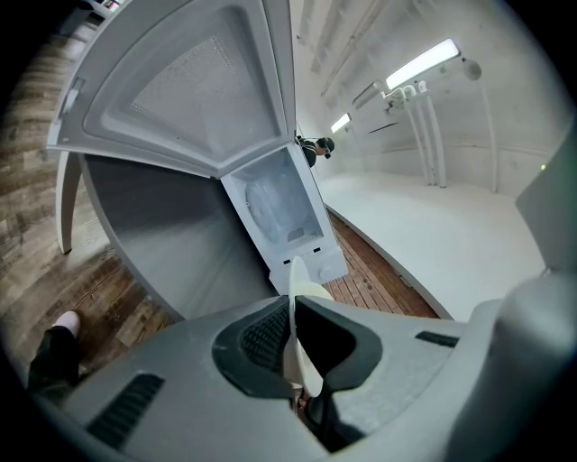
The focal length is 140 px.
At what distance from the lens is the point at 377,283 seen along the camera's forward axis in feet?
2.76

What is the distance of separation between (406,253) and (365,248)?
42.7 cm

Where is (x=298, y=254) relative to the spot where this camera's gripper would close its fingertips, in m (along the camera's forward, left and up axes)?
(0.312, -0.021, -0.028)

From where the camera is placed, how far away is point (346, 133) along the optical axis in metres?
3.32

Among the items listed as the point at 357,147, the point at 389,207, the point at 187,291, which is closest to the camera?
the point at 187,291

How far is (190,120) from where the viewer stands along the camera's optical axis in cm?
13.1

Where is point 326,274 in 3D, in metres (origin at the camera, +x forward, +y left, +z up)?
(0.399, -0.115, -0.141)

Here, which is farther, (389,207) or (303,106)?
(303,106)

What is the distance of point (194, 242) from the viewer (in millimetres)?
208

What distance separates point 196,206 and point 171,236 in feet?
0.32

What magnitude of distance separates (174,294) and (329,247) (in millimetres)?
388

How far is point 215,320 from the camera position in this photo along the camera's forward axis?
0.06 meters

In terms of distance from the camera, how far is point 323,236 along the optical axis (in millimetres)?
408

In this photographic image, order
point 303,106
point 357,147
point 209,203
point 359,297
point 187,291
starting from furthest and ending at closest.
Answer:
point 303,106
point 357,147
point 359,297
point 209,203
point 187,291

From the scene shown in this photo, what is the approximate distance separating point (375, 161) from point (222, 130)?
3.70m

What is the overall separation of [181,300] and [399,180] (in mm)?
2861

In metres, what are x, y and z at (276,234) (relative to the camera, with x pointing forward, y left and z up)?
(0.579, 0.056, -0.022)

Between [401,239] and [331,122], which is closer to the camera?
[401,239]

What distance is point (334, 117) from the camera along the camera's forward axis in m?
3.77

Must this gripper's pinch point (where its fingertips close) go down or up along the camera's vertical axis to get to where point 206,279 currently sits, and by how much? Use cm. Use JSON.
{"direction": "down", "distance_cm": 3.2}

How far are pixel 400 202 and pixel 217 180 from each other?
1.83 metres

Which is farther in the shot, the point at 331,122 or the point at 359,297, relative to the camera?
the point at 331,122

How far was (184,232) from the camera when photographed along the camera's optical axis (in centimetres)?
19.3

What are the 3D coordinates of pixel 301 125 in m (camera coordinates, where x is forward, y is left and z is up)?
(4.069, -0.419, 3.585)

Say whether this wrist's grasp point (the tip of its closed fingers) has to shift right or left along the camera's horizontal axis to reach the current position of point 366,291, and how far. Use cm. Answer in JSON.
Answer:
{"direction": "right", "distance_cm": 53.3}

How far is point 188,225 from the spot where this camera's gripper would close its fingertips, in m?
0.22

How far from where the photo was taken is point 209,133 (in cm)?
17.8
